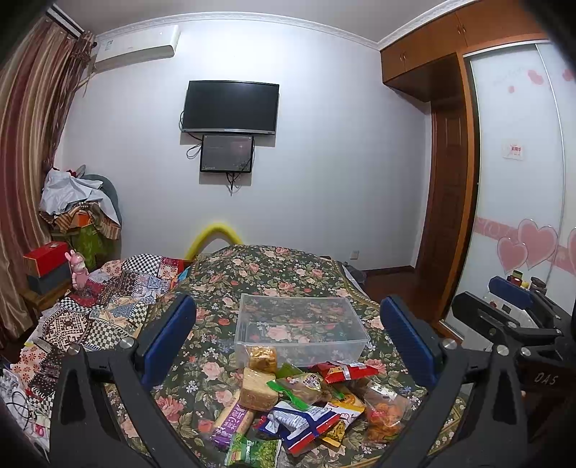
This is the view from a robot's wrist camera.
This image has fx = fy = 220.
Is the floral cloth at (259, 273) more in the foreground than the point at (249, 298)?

no

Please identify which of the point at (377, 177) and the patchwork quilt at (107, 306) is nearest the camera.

The patchwork quilt at (107, 306), by the look of it.

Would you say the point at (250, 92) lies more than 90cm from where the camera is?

yes

